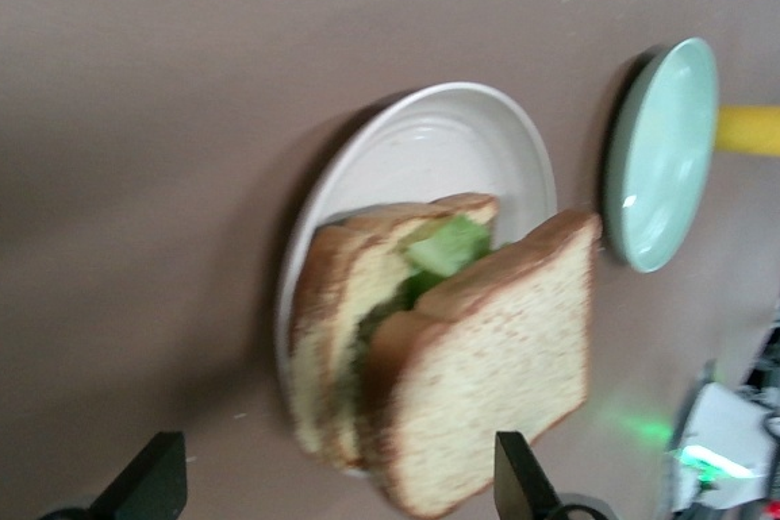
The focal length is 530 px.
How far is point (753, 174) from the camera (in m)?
0.80
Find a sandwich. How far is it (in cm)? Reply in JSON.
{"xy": [434, 341], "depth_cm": 18.8}
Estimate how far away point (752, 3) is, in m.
0.60
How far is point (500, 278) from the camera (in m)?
0.21
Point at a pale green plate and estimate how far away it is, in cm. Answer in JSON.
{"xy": [660, 151], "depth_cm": 47.6}
